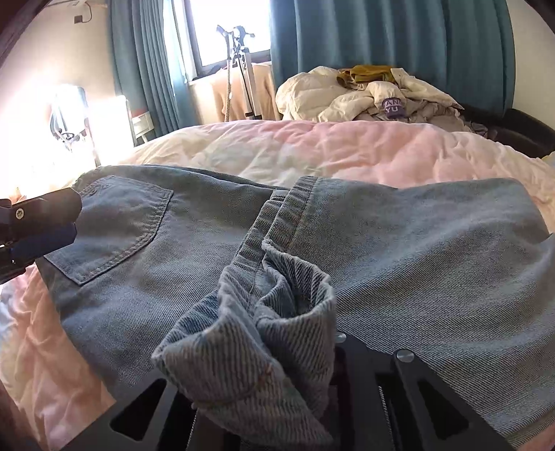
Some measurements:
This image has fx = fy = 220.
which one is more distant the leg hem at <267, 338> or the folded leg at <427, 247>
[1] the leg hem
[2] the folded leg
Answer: [2]
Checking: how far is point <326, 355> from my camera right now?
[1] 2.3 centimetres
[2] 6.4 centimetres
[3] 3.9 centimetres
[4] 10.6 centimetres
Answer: [2]
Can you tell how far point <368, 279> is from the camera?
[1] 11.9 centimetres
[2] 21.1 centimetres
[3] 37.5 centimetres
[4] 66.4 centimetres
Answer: [1]
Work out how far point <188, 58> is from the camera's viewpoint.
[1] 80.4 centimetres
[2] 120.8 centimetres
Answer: [2]
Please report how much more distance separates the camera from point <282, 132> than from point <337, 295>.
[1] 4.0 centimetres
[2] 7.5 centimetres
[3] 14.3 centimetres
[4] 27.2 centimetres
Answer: [4]
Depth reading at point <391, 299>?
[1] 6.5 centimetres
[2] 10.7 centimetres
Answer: [2]
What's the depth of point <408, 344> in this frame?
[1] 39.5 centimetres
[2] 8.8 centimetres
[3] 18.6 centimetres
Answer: [2]
